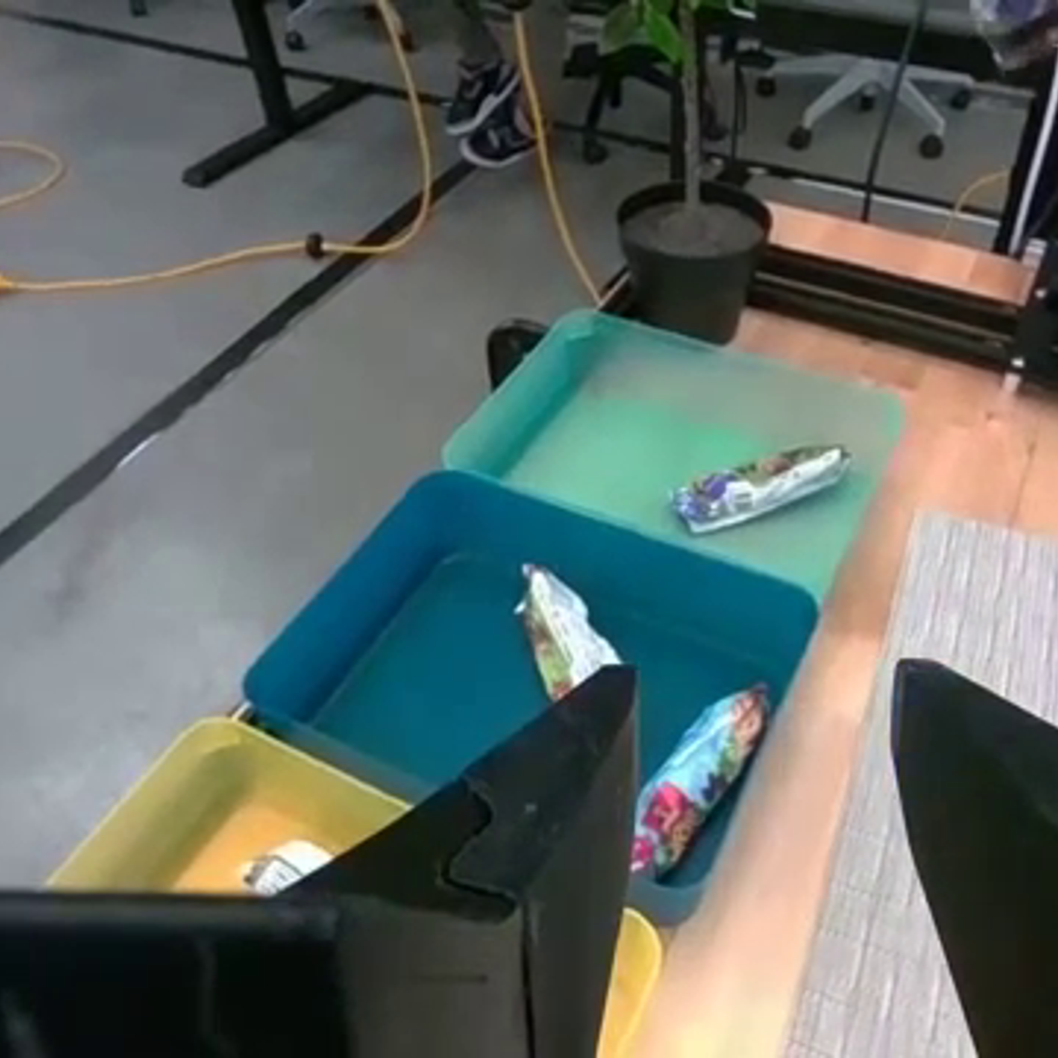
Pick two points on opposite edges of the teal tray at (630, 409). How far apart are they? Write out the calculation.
True size ~ 26.4 cm
Edge pixels: (512, 373), (872, 502)
Size in the image = sqrt((872 - 512)**2 + (502 - 373)**2) = 382 px
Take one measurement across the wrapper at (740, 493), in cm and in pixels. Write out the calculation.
True size ~ 12.1 cm
Edge pixels: (678, 513), (846, 461)
Size in the image = sqrt((846 - 678)**2 + (513 - 461)**2) = 176 px
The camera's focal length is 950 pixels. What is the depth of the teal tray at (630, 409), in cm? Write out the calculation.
Distance = focal length * true size / size in the image = 950 * 26.4 / 382 = 65.7 cm
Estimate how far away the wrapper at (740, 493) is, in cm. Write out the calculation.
Distance = focal length * true size / size in the image = 950 * 12.1 / 176 = 65.3 cm
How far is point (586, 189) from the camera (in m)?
2.780
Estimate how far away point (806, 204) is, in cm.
276.9
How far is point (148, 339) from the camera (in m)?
2.256
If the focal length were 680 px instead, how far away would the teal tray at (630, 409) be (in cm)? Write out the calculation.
Distance = focal length * true size / size in the image = 680 * 26.4 / 382 = 47.0 cm
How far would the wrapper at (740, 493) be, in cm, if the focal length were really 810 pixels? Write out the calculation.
Distance = focal length * true size / size in the image = 810 * 12.1 / 176 = 55.7 cm
